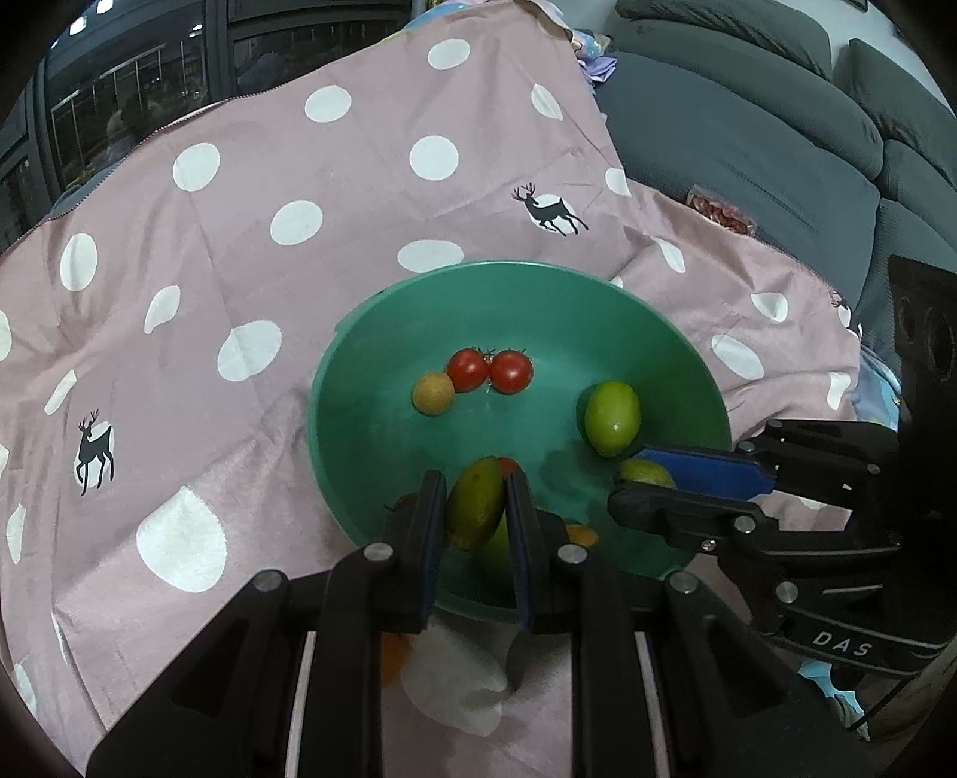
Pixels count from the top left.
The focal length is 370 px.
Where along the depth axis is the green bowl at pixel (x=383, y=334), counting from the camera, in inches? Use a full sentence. By my estimate, the green bowl at pixel (x=383, y=334) is 8.3 inches from the camera.
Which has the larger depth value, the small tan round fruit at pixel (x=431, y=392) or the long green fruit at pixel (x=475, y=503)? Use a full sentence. Looking at the small tan round fruit at pixel (x=431, y=392) and the long green fruit at pixel (x=475, y=503), the one further back is the small tan round fruit.
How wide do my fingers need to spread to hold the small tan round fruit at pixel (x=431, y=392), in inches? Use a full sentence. The width of the small tan round fruit at pixel (x=431, y=392) is 1.1 inches.
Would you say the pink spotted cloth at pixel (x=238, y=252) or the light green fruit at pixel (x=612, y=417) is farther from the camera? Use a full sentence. Of the pink spotted cloth at pixel (x=238, y=252) and the light green fruit at pixel (x=612, y=417), the more remote from the camera is the pink spotted cloth.
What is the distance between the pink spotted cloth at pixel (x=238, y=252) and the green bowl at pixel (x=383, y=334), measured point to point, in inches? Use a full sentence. The segment joining the pink spotted cloth at pixel (x=238, y=252) and the green bowl at pixel (x=383, y=334) has a length of 11.7 inches.
